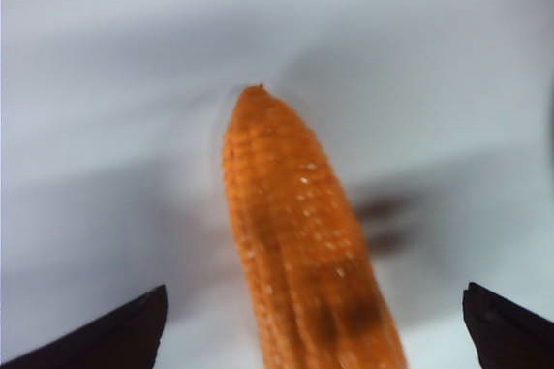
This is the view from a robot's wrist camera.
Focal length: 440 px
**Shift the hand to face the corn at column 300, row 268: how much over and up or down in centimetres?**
Left by 0cm; up by 1cm

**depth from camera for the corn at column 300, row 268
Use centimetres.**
13cm

